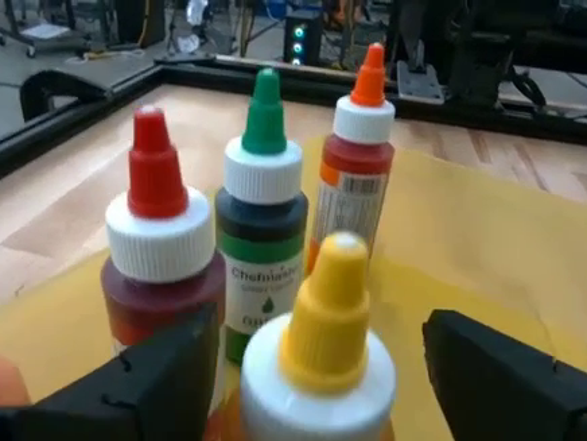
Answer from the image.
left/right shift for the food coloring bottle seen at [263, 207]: Left: 0.018 meters.
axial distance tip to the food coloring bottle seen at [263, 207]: 0.048 meters.
